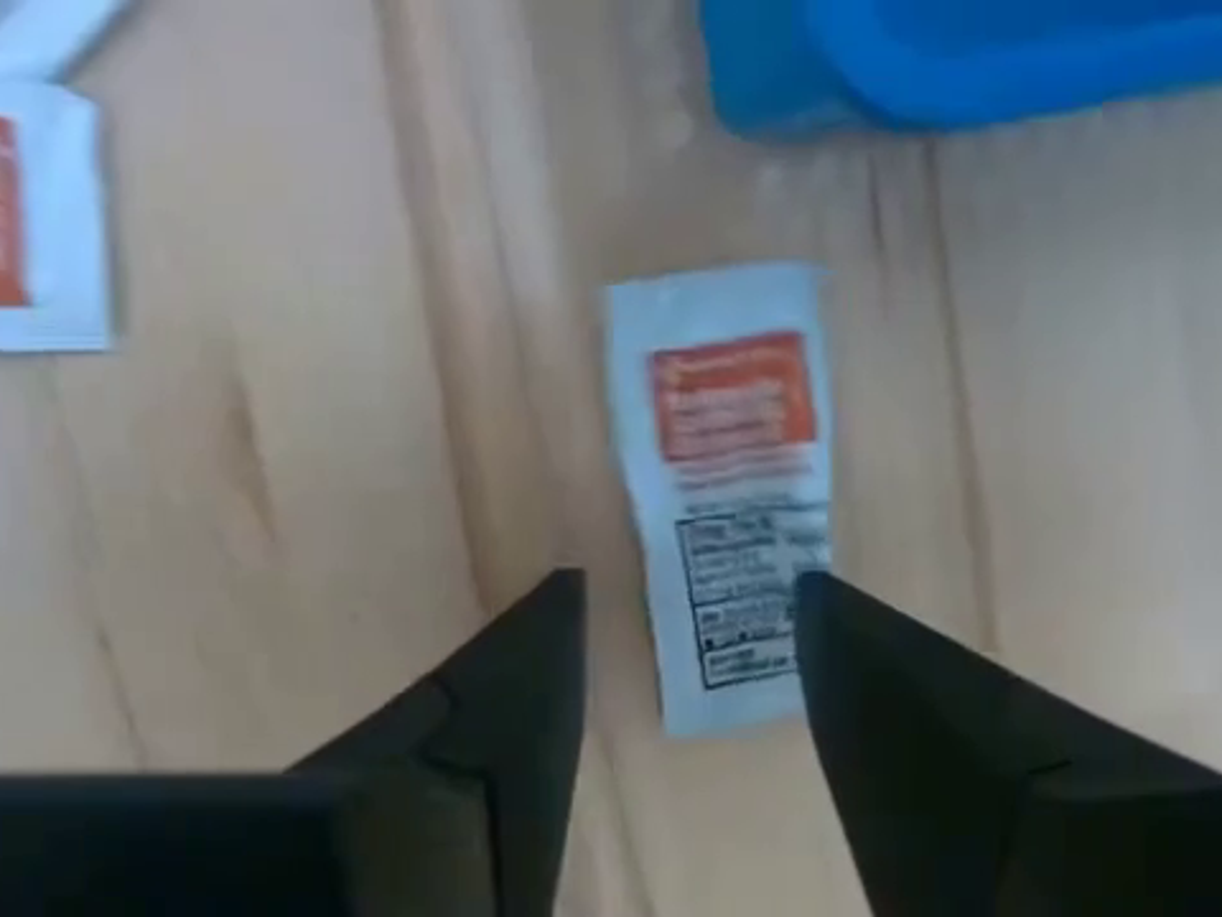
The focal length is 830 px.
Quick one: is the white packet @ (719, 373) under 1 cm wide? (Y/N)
N
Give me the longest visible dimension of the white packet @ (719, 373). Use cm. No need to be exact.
In the real world, the longest dimension of the white packet @ (719, 373) is about 6 cm.
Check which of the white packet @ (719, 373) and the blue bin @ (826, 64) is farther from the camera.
Of the two, the white packet @ (719, 373) and the blue bin @ (826, 64), the farther is the white packet.
